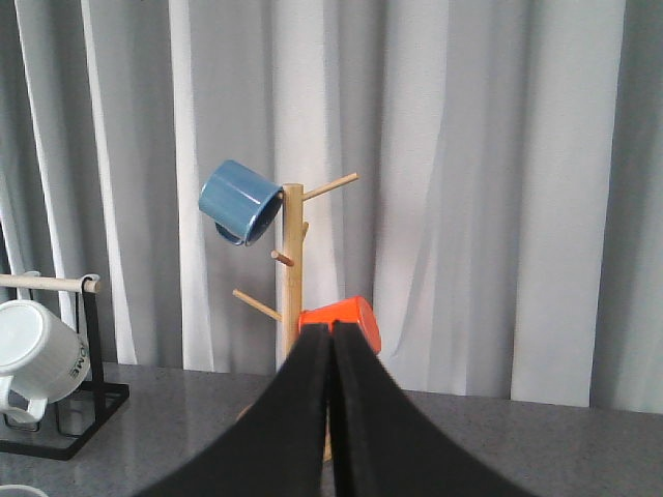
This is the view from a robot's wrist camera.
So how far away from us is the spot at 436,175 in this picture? Roughly 0.61 metres.
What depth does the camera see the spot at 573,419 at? Roughly 0.64 metres.
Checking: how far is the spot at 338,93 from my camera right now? Roughly 0.62 metres.
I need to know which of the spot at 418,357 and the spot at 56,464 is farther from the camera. The spot at 418,357.
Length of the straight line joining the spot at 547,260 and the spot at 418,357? Roughly 0.21 metres.
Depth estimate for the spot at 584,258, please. Roughly 0.60 metres.
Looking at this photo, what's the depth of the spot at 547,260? Roughly 0.61 metres.
